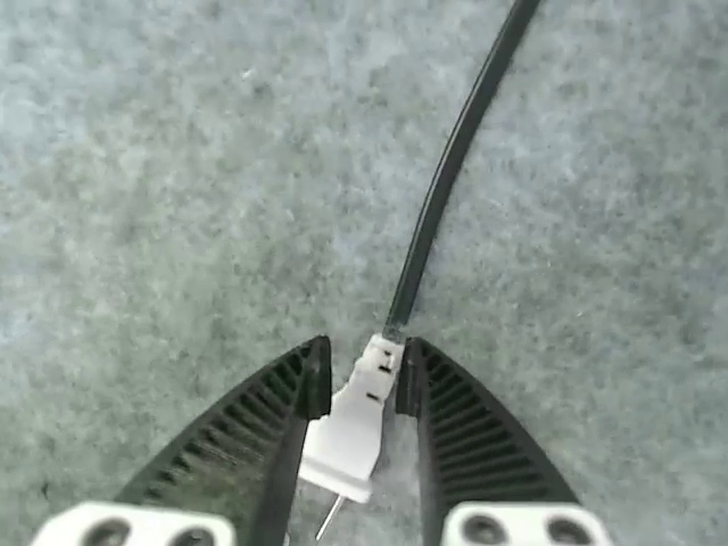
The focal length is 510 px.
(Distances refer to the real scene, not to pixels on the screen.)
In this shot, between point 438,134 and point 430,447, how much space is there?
3.07 inches

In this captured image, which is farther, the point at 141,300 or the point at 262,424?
the point at 141,300

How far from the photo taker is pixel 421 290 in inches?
5.24

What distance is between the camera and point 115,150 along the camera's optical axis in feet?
0.461

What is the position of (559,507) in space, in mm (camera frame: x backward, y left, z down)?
(-78, -28, 35)

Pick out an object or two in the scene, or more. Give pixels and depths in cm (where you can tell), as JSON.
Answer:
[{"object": "black cord", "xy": [449, 182]}, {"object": "white plug", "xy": [347, 431], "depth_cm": 12.7}]

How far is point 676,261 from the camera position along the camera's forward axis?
0.416ft

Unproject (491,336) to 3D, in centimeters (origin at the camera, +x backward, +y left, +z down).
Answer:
(-13.2, -3.0, 1.6)

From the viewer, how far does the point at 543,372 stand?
130 mm

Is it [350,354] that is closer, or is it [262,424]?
[262,424]

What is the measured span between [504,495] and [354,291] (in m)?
0.066

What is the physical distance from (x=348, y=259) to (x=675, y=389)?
0.088 m

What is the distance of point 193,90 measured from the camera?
5.43 inches

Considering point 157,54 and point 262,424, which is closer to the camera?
point 262,424

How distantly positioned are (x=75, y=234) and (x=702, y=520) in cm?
18.0

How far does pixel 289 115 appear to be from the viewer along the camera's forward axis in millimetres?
136

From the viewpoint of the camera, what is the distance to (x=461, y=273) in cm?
13.2

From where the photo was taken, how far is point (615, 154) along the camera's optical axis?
0.419ft
